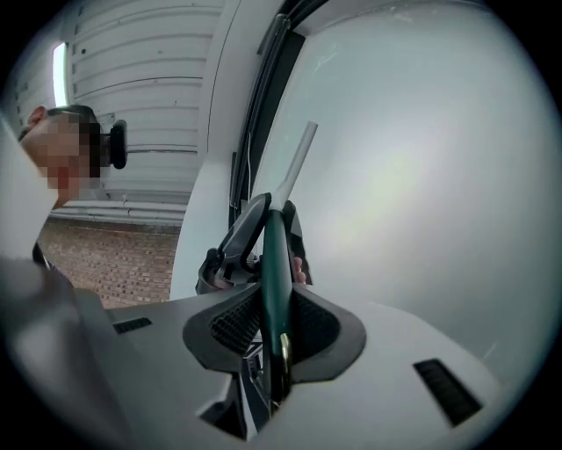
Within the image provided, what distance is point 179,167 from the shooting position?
4.540 feet

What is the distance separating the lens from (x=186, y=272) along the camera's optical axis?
475 mm

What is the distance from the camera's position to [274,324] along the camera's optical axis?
0.07 metres

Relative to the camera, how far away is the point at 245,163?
0.52m

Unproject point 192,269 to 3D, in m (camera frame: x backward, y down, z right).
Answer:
(-0.493, 0.202, -0.375)

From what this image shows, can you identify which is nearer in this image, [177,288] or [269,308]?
[269,308]

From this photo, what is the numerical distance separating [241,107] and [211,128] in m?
0.34

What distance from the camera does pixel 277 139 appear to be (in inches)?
16.37

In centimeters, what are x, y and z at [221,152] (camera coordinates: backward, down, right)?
(-116.0, -68.4, -57.6)

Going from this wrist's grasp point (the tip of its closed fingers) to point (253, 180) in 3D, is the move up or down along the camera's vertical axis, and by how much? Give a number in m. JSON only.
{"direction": "up", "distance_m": 0.264}

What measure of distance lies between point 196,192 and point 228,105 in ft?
2.59

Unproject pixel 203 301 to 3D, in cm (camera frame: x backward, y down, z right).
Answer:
(-6.4, 4.5, -4.4)

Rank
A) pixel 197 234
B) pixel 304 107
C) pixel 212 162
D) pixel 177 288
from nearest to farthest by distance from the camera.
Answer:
pixel 304 107 < pixel 177 288 < pixel 197 234 < pixel 212 162

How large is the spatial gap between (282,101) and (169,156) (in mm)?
1630

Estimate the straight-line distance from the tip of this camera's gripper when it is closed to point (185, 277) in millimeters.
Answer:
554

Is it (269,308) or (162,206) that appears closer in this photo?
(269,308)

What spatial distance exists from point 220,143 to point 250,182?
809mm

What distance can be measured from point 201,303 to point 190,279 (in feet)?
1.82

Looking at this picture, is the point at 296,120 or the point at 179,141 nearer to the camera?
the point at 296,120

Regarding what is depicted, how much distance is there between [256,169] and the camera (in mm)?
601

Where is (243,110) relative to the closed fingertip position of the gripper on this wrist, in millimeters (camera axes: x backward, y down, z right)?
(-782, -976, -296)

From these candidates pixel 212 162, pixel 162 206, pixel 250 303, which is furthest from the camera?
pixel 162 206

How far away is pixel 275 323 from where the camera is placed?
0.246ft

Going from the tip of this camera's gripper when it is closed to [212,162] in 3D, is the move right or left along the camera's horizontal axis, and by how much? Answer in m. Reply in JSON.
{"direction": "left", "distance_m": 0.571}

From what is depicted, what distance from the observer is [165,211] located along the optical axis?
4.583 ft

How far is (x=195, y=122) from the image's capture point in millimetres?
1056

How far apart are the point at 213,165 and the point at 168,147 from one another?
2.812 ft
